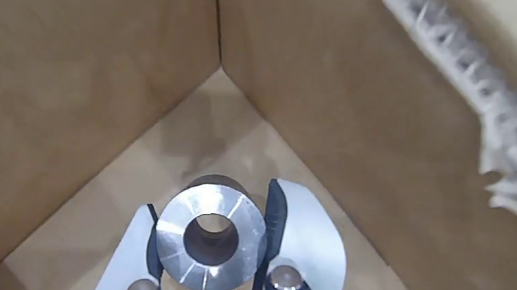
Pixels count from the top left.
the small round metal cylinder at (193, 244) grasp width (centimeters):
3.5
